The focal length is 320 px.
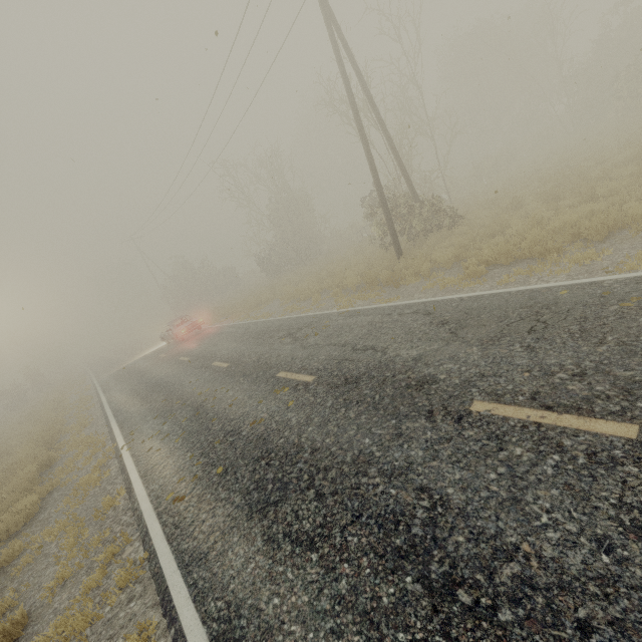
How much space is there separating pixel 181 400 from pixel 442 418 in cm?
830

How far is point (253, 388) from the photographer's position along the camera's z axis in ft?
26.0

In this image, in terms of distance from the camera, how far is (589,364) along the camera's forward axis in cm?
378

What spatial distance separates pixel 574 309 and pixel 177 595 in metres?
6.61

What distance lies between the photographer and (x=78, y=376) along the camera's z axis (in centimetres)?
3447

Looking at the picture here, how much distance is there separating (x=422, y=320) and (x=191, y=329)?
16971 mm

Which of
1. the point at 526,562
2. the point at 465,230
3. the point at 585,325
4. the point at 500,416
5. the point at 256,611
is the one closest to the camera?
the point at 526,562

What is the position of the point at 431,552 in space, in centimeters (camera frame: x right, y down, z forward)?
(96, 200, 277)

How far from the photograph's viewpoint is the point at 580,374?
371cm

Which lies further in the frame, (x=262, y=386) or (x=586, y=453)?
(x=262, y=386)

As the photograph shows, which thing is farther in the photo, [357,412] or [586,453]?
[357,412]

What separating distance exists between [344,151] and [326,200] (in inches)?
401

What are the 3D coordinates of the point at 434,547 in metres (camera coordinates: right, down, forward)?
(0.99, 1.97, 2.79)

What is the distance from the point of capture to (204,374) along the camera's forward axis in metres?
11.2

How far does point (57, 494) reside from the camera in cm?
845

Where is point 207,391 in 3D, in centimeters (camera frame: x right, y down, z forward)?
(-334, 207, 941)

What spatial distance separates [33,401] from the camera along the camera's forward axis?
2991cm

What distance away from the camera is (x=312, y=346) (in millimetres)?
8719

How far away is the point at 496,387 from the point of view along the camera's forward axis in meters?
4.13

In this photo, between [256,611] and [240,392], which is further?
[240,392]

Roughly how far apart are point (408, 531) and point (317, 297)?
12.0 meters

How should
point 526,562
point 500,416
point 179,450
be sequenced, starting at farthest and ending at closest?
point 179,450
point 500,416
point 526,562

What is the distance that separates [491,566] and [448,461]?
106 cm
